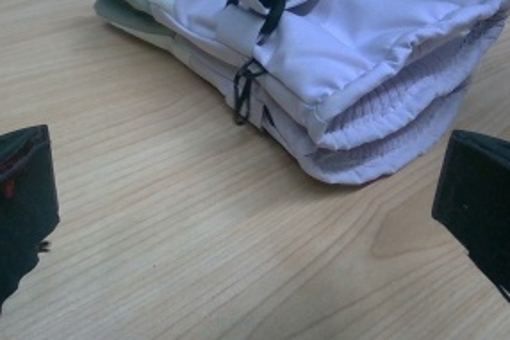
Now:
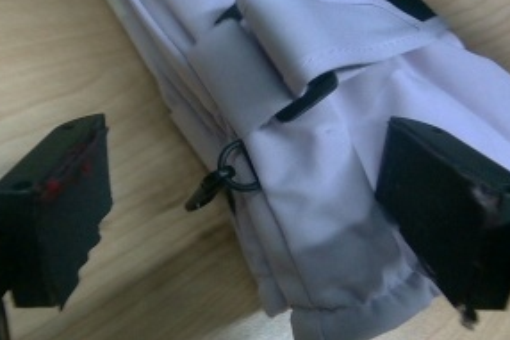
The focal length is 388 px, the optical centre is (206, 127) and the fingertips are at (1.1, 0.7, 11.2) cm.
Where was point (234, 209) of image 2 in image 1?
[270, 119]
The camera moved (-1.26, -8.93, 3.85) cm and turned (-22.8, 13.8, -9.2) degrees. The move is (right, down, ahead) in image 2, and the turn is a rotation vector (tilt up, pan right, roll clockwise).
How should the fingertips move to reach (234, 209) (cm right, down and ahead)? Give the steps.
In image 1: (270, 119)
Lens distortion: small
With the camera's turn undone = (270, 119) rotated by (22.8, -13.8, 9.2) degrees = (190, -41)
Parallax in y = -41 − 209 = -250 px
Pixels from centre = -41 − 127 = -168 px
Depth = (focal length × move down − pixels from centre × move ahead) ÷ parallax = (388 × (-8.93) − (-168) × 3.85) ÷ (-250) = (-3464.84 − (-646.8)) ÷ (-250) = -2818.04 ÷ (-250) = 11.3 cm
Right of the camera = (x − centre x) × depth ÷ focal length = (234 − 206) × 11.3 ÷ 388 = 0.8 cm
Down from the camera = (y − centre y) × depth ÷ focal length = (209 − 127) × 11.3 ÷ 388 = 2.4 cm
Offset = (right, down, depth) − fingertips = (0.8, 2.4, 11.3) − (1.1, 0.7, 11.2) = (-0.3, 1.7, 0.1) cm
Between the fingers? maybe
